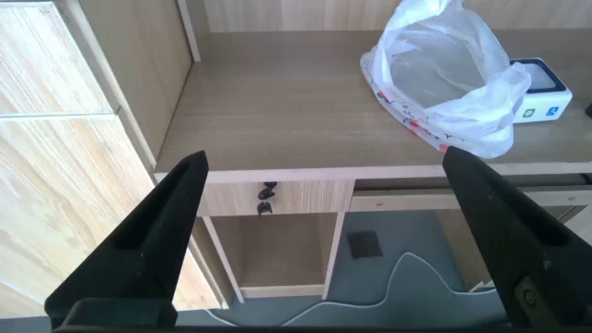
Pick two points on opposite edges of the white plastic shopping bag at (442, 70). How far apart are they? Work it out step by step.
True size: about 27.3 cm
Opposite edges: (387, 25), (512, 128)
Size in the image = sqrt((512 - 387)^2 + (128 - 25)^2) = 162 px
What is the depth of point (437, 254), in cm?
109.5
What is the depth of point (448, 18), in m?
0.601
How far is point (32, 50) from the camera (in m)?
0.309
